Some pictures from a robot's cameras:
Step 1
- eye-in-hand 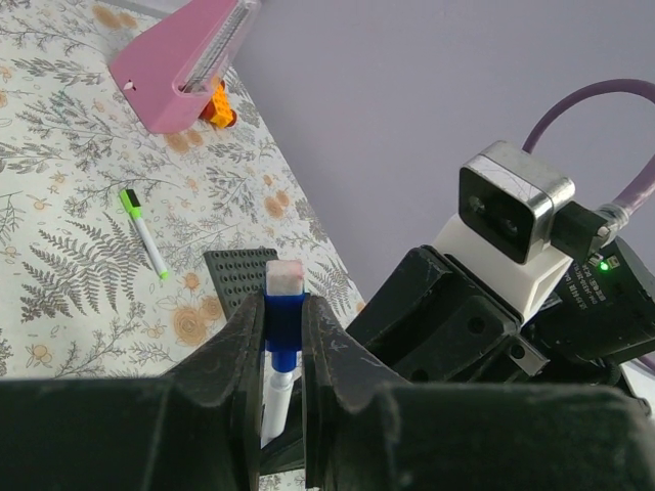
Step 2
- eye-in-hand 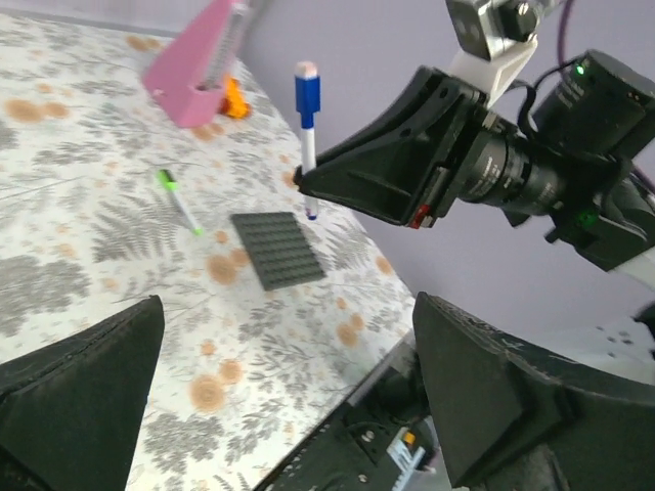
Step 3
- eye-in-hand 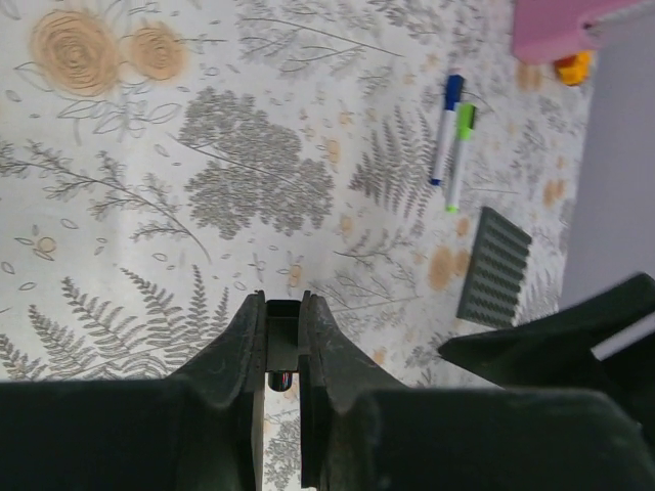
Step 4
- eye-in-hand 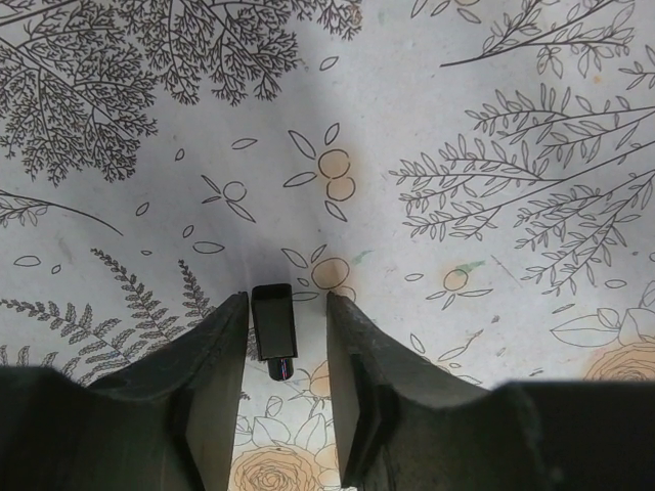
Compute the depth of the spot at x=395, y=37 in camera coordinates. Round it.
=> 12 cm
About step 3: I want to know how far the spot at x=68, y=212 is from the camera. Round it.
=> 21 cm
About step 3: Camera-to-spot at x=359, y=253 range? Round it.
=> 37 cm
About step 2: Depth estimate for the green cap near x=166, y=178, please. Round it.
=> 60 cm
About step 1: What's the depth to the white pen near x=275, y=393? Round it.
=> 16 cm
